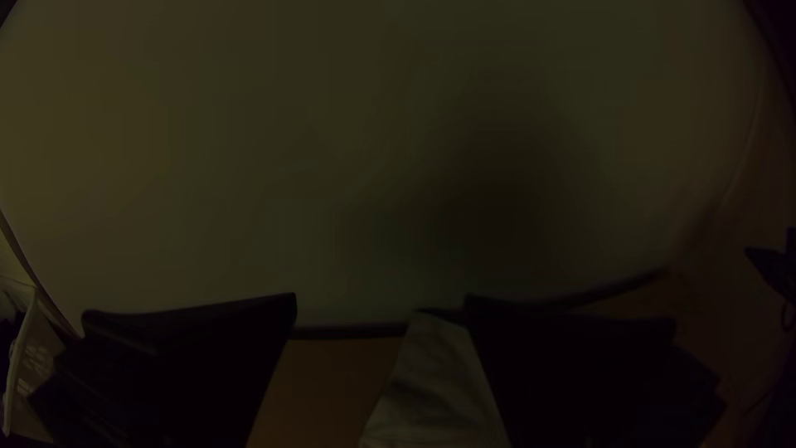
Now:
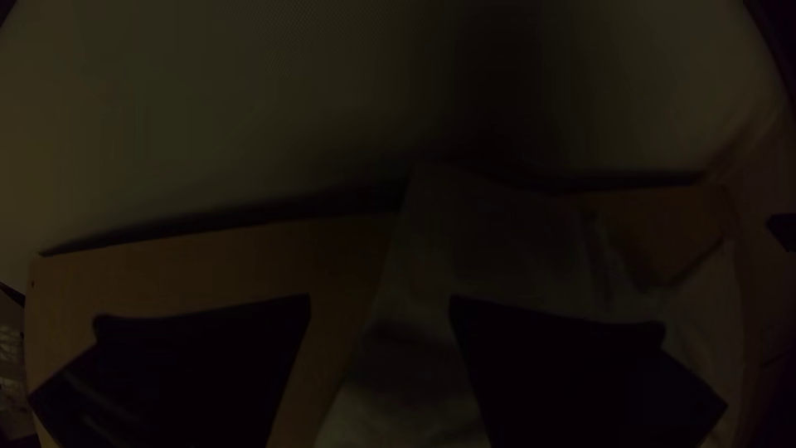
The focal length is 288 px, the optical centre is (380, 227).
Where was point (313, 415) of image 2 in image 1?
[366, 418]
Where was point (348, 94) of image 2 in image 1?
[389, 290]
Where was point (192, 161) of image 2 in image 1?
[314, 307]
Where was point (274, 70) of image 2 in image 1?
[363, 281]
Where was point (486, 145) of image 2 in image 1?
[449, 305]
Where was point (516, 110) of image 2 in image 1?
[462, 290]
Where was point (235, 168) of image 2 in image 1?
[333, 312]
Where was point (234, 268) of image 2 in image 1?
[330, 356]
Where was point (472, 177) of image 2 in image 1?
[442, 321]
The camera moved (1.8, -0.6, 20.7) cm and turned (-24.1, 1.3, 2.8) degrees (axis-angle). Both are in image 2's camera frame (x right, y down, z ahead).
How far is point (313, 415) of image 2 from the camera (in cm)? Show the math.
Same point in image 1: (366, 418)
Lens distortion: too large to triangulate
Depth by eye ≈ 11.2 cm
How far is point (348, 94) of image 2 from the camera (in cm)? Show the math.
Same point in image 1: (389, 290)
Lens distortion: too large to triangulate
Depth by eye ≈ 12.0 cm
